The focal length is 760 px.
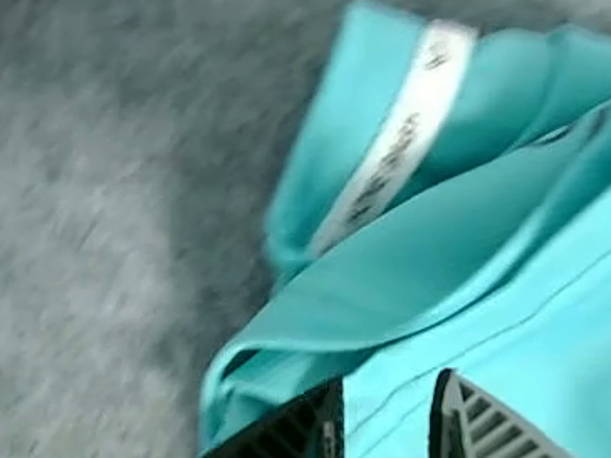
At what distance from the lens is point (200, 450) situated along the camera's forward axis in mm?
176

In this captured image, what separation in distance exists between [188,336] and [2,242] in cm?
4.7

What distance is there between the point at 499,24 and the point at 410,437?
0.091m

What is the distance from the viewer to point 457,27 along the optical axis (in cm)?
16.3

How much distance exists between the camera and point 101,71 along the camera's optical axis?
17.3cm

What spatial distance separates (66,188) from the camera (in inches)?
7.04

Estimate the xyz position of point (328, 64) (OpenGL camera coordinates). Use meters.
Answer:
(0.005, 0.035, -0.167)

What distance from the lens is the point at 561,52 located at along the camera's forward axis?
15.3cm

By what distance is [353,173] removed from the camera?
159mm

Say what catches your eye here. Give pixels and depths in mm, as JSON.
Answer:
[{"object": "white neck label", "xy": [396, 136], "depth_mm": 155}]

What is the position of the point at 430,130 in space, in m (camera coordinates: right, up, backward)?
(0.025, 0.020, -0.154)

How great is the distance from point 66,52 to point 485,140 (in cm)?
9.2

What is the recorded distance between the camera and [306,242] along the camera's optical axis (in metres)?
0.166

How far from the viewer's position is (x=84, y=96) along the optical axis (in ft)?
0.573

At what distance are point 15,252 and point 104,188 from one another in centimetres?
2.7
